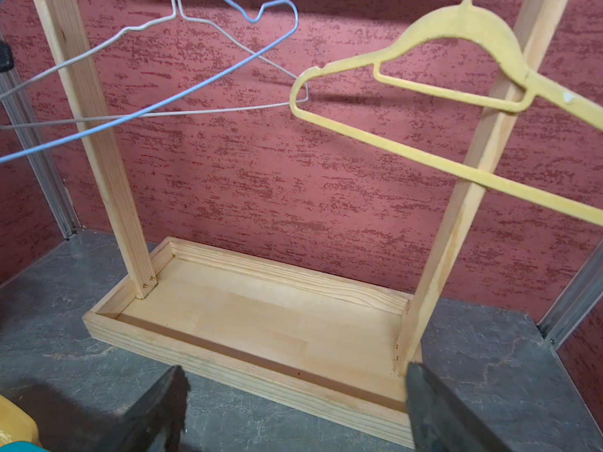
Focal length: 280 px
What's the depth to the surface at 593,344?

20.8 inches

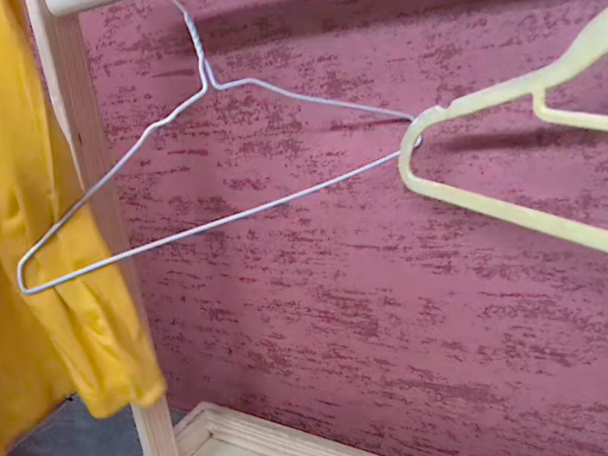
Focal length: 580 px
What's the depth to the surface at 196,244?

30.3 inches

